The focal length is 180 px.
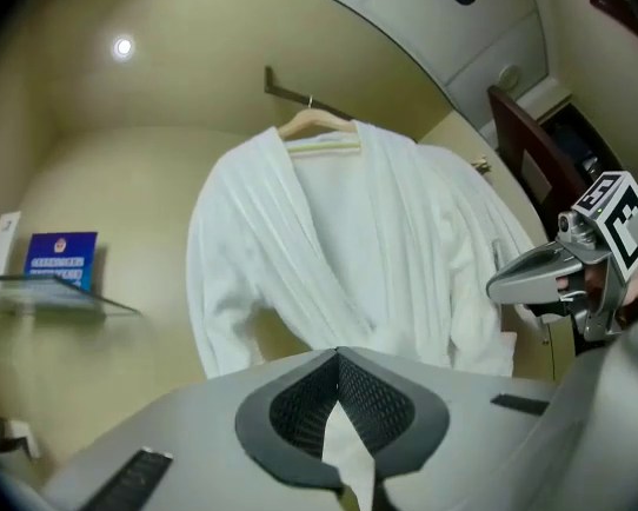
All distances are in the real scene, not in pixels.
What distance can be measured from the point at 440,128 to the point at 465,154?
20.6 centimetres

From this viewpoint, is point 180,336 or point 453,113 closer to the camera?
point 180,336

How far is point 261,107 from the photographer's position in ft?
1.788

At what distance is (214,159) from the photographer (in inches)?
21.19

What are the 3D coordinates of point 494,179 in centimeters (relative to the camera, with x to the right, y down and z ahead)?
(70.2, -31.9, 49.3)

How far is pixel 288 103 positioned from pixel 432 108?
651mm

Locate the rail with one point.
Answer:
(294,95)

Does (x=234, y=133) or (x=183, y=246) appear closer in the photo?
(x=183, y=246)

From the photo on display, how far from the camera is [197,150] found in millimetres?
519

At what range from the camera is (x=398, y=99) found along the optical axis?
0.567 meters

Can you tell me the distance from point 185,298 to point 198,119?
0.634 metres

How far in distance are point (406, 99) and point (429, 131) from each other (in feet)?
0.848

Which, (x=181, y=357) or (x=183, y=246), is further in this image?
(x=183, y=246)

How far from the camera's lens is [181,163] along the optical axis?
1.565 feet

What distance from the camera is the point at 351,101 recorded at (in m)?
0.576

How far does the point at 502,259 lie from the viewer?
283mm

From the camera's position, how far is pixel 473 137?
0.535 m

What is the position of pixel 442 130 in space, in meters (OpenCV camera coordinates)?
(0.596, -0.637, 0.661)
